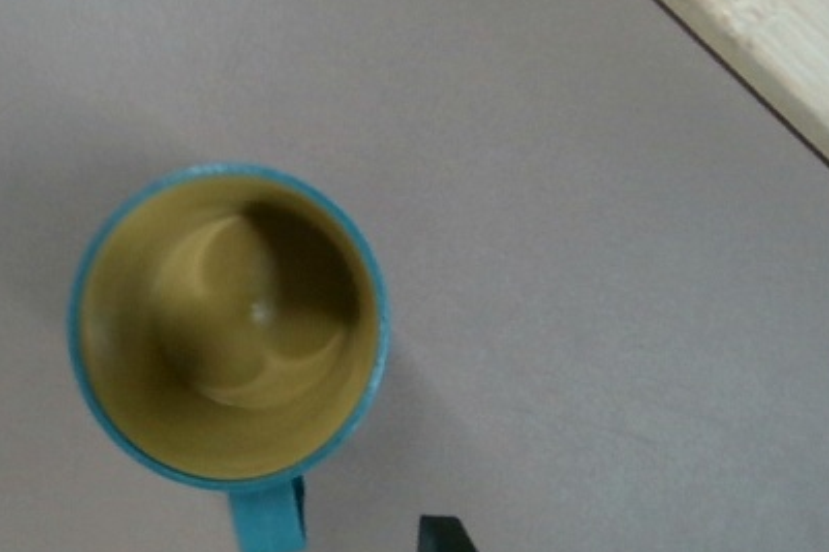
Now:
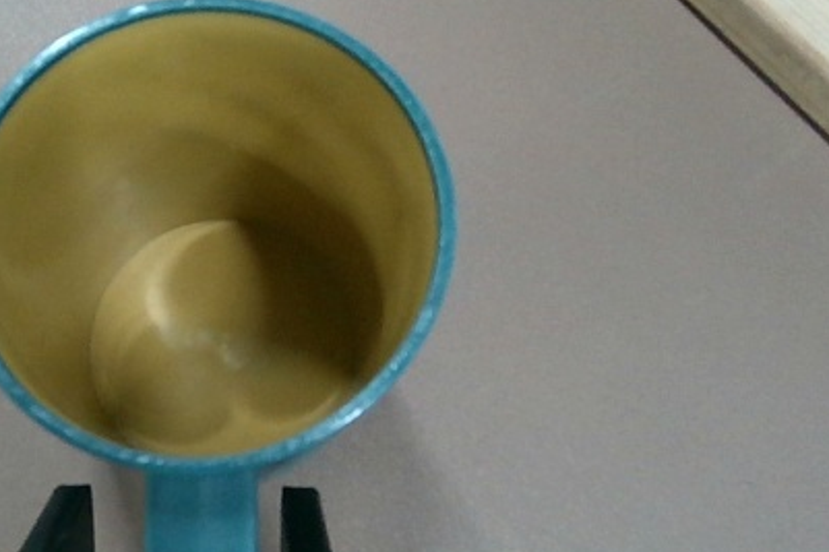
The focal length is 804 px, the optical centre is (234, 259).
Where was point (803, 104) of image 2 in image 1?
[690, 28]
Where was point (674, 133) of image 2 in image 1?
[584, 72]
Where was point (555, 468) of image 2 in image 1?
[500, 358]
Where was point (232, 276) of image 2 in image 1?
[249, 257]
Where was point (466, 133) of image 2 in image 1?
[413, 102]
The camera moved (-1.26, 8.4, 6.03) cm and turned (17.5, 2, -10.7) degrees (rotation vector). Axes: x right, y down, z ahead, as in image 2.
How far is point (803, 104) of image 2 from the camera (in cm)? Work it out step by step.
Same point in image 1: (690, 28)
Lens distortion: small
With the camera's turn undone = (690, 28) rotated by (-17.5, -2, 10.7) degrees = (654, 362)
Disparity in y = 362 - 104 = 258 px
Pixels from centre = 362 - 259 = 103 px
Depth = (focal length · move down - pixels from centre · move ahead) / disparity = (804 · 8.4 - 103 · 6.03) / 258 = (6753.6 - 621.09) / 258 = 6132.51 / 258 = 23.8 cm
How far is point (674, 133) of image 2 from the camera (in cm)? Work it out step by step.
Same point in image 1: (584, 72)
Lens distortion: small
With the camera's turn undone = (584, 72) rotated by (-17.5, -2, 10.7) degrees = (552, 384)
Disparity in y = 384 - 133 = 251 px
Pixels from centre = 384 - 259 = 125 px
Depth = (focal length · move down - pixels from centre · move ahead) / disparity = (804 · 8.4 - 125 · 6.03) / 251 = (6753.6 - 753.75) / 251 = 5999.85 / 251 = 23.9 cm
